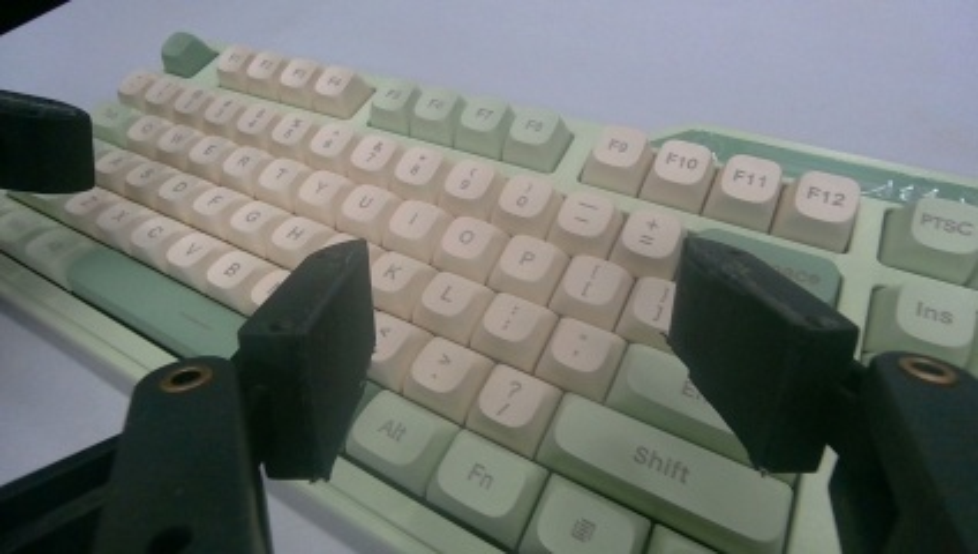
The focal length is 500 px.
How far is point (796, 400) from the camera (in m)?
0.07
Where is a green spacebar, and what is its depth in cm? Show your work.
Pixel: (167, 312)
Edges: (141, 332), (168, 277)
Size in pixels = √((168 - 141)² + (332 - 277)²) = 61 px
Physical size ≈ 1.8 cm
Distance from the camera = focal length × physical size / size in pixels = 500 × 1.8 / 61 = 14.8 cm
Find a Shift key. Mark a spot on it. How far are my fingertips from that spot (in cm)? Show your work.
Where the fingertips would meet: at (527, 306), depth ≈ 11.2 cm
Shift key: at (667, 478), depth ≈ 10.2 cm
Ahead = object depth - fingertip depth = 10.2 - 11.2 = -1.0 cm
Right of the fingertips ≈ 2.8 cm
Down from the fingertips ≈ 3.5 cm
Distance = √(ahead² + right² + down²) = √((-1.0)² + 2.8² + 3.5²) = 4.6 cm
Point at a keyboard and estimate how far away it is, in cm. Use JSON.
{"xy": [540, 442], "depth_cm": 11.3}
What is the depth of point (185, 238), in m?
0.16
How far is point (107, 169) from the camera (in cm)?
18.7
